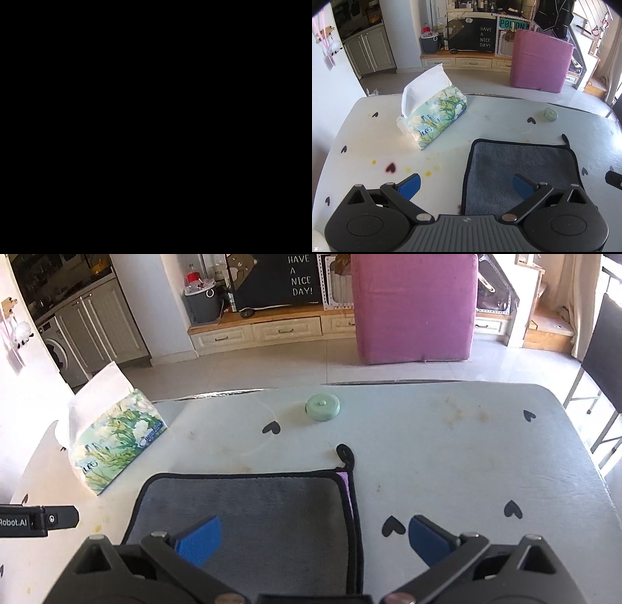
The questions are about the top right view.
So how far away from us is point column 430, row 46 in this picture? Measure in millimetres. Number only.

1604

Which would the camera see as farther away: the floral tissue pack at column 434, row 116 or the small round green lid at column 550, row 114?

small round green lid

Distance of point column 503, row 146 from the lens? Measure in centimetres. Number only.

33.6

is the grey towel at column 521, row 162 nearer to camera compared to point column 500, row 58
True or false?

True.

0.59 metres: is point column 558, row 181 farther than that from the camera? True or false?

False.

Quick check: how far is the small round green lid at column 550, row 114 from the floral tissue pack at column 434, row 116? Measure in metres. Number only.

0.342

